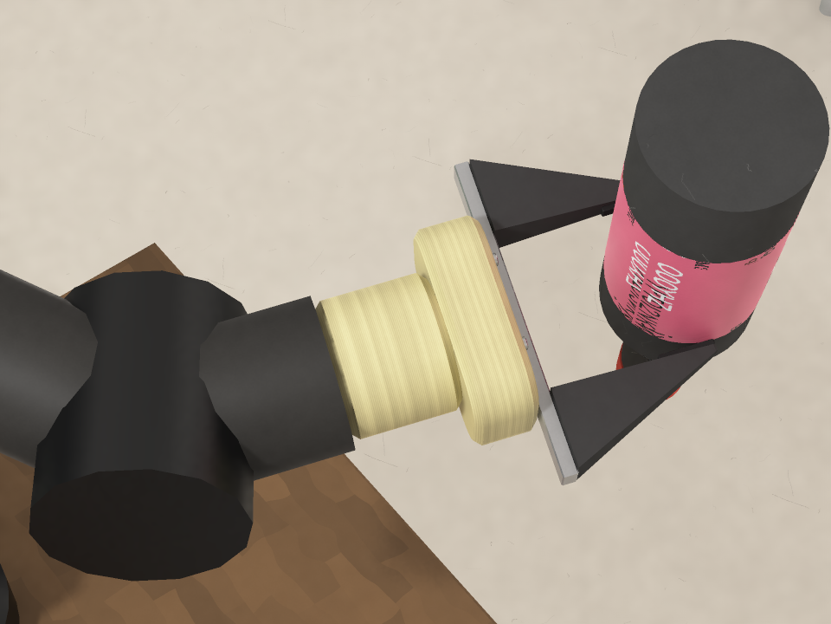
Which is the more distant of the bottle at [708, 195] and the point at [257, 9]?
a) the bottle at [708, 195]
b) the point at [257, 9]
b
What is the direct line distance between the bottle at [708, 195] and the point at [598, 259]?
a) 1.0 meters
b) 1.6 meters
b
Depth estimate for the point at [497, 376], please.
a) 0.9 meters
b) 0.6 meters
c) 0.4 meters
d) 0.2 meters
b
